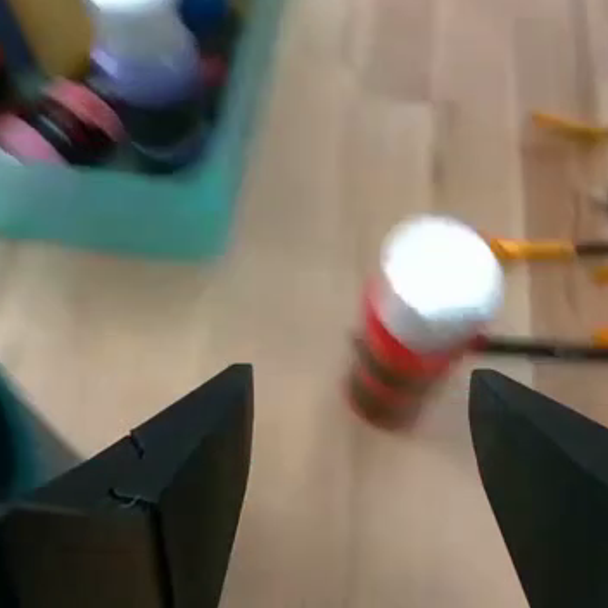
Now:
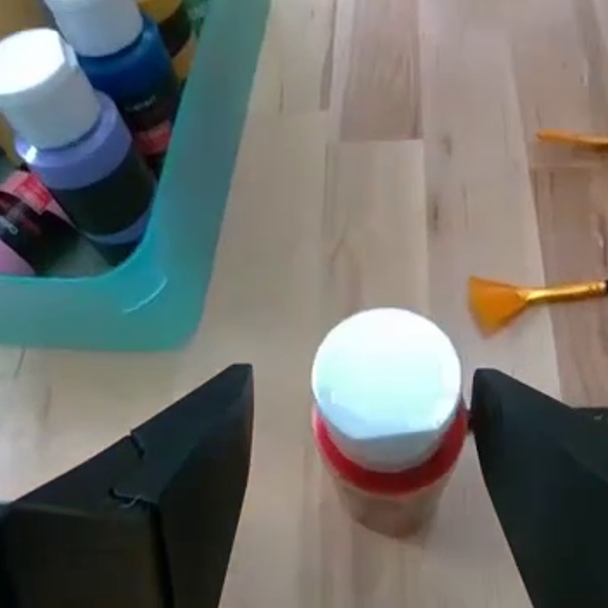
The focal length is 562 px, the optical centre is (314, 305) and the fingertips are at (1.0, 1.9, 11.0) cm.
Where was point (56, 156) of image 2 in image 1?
[137, 73]
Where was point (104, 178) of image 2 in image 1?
[181, 100]
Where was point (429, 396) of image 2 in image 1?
[472, 298]
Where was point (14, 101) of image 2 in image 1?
[118, 17]
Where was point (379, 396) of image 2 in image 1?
[433, 294]
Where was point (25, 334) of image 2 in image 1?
[60, 231]
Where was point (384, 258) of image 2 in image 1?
[391, 199]
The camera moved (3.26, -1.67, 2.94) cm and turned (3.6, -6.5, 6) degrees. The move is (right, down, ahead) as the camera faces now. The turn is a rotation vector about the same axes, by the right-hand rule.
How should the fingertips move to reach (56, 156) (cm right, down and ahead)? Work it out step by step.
Same point in image 1: (137, 73)
Lens distortion: small
Without the rotation = (137, 73) rotated by (-3.6, 6.5, -6) degrees = (188, 135)
Shift in x = 188 - 56 = 132 px
Pixels from centre = 188 - 314 = -126 px
Depth = (focal length * move right - pixels from centre * move ahead) / shift = (562 * 3.26 - (-126) * 2.94) / 132 = (1832.12 - (-370.44)) / 132 = 2202.56 / 132 = 16.7 cm
Right of the camera = (x - centre x) * depth / focal length = (56 - 314) * 16.7 / 562 = -7.7 cm
Down from the camera = (y - centre y) * depth / focal length = (156 - 305) * 16.7 / 562 = -4.4 cm
From the fingertips = (right, down, depth) - fingertips = (-7.7, -4.4, 16.7) - (1.0, 1.9, 11.0) = (-8.7, -6.3, 5.7) cm
Would the fingertips close on that exact spot? no
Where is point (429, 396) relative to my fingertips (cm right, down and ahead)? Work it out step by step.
Same point in image 1: (472, 298)
Lens distortion: small
Without the rotation = (472, 298) rotated by (-3.6, 6.5, -6) degrees = (544, 313)
Shift in x = 544 - 429 = 115 px
Pixels from centre = 544 - 314 = 230 px
Depth = (focal length * move right - pixels from centre * move ahead) / shift = (562 * 3.26 - 230 * 2.94) / 115 = (1832.12 - 676.2) / 115 = 1155.92 / 115 = 10.1 cm
Right of the camera = (x - centre x) * depth / focal length = (429 - 314) * 10.1 / 562 = 2.1 cm
Down from the camera = (y - centre y) * depth / focal length = (396 - 305) * 10.1 / 562 = 1.6 cm
From the fingertips = (right, down, depth) - fingertips = (2.1, 1.6, 10.1) - (1.0, 1.9, 11.0) = (1.1, -0.3, -0.9) cm
Would the fingertips close on that exact spot? yes
